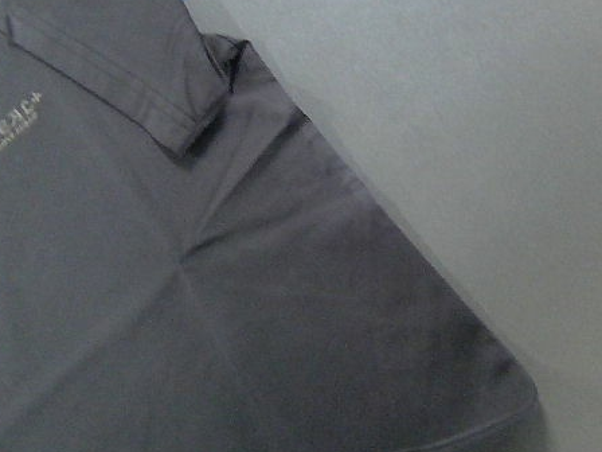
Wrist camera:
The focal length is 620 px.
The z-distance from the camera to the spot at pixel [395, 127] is three hundred twenty-nine millimetres.
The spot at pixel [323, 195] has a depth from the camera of three hundred thirty-five millimetres.
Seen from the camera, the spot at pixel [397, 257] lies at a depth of three hundred seventeen millimetres.
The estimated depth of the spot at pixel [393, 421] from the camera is three hundred millimetres.
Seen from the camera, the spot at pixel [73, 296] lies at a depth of three hundred seventy millimetres.
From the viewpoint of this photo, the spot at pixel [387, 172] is three hundred twenty-six millimetres away.
